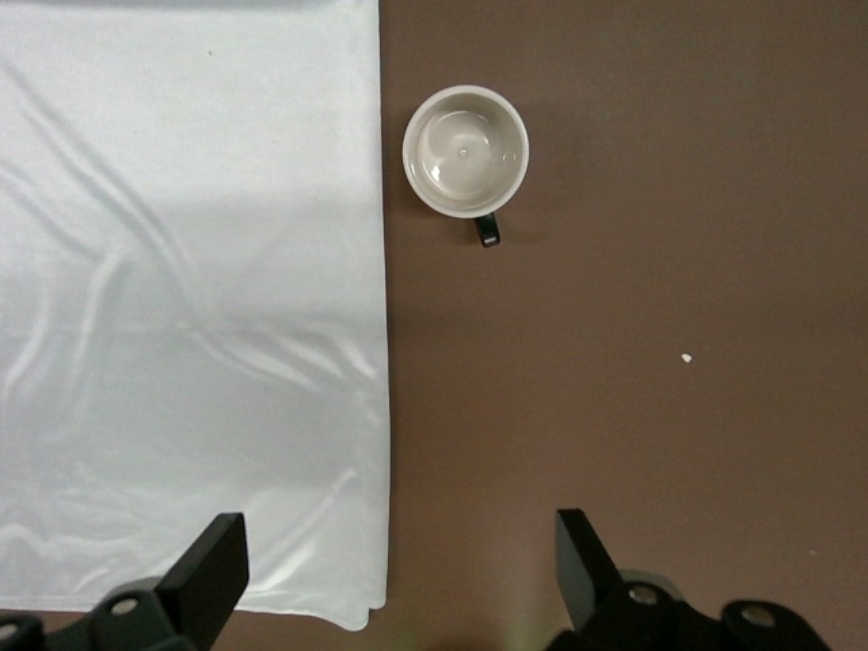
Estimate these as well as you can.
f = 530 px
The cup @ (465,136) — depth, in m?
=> 0.466
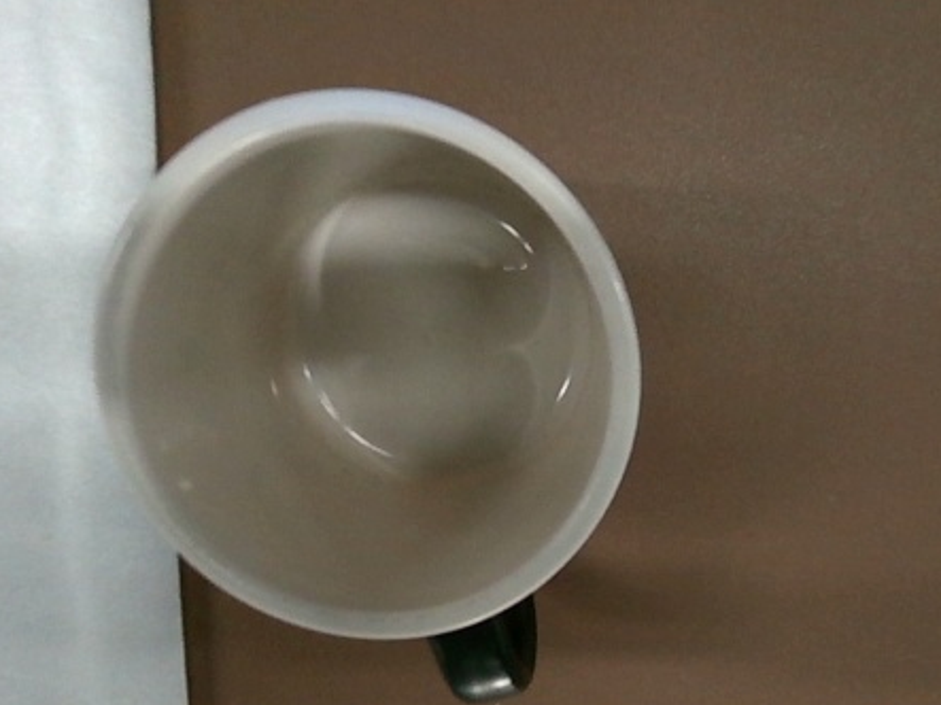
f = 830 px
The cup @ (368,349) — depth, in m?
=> 0.223
